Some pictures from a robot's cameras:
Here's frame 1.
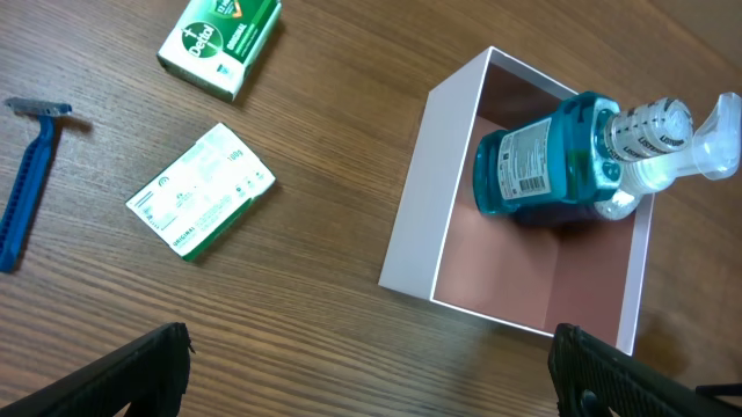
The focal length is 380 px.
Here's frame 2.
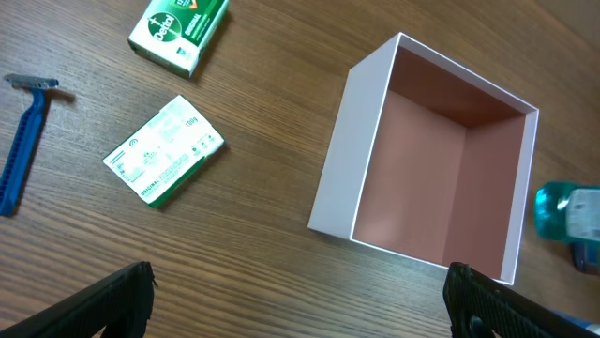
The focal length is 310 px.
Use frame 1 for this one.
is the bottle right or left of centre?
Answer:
right
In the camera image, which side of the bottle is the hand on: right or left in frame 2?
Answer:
left
